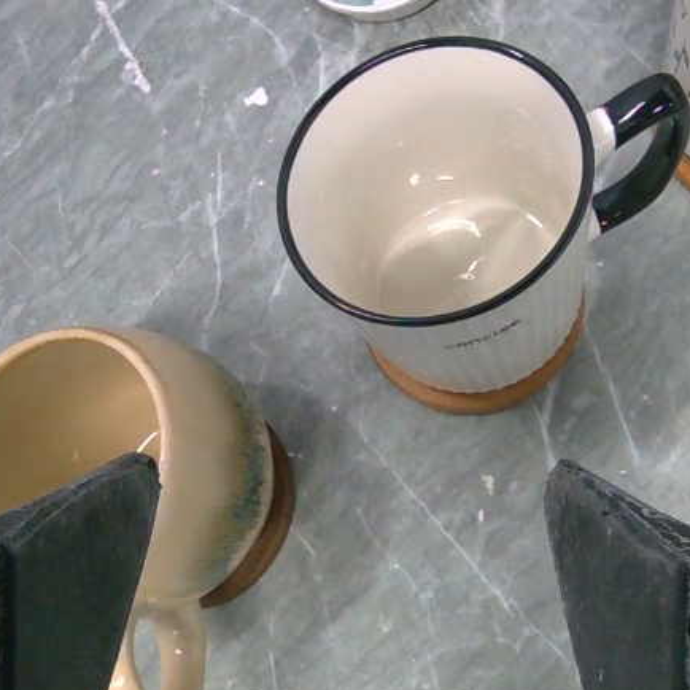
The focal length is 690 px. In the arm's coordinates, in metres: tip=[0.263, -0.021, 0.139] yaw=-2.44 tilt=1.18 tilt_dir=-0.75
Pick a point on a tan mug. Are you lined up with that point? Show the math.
Tan mug: pixel (88, 396)
Where the gripper would land if it went straight down: (450, 518)
Offset right in the image ~ -0.126 m
Offset up in the image ~ 0.042 m
Image right, in the arm's axes = (cos(yaw), sin(yaw)) = (cos(-2.44), sin(-2.44)) = (-0.764, -0.645)
Image up, in the arm's axes = (-sin(yaw), cos(yaw)) = (0.645, -0.764)
Move = offset right * image right + offset up * image up = -0.126 * (-0.764, -0.645) + 0.042 * (0.645, -0.764) = (0.123, 0.049) m
Goal = tip + move = (0.263, -0.021) + (0.123, 0.049) = (0.386, 0.028) m
Distance to move = sqrt(0.123**2 + 0.049**2) = 0.132 m
Lined up (within 0.02 m)? 0.132 >= 0.02, so no
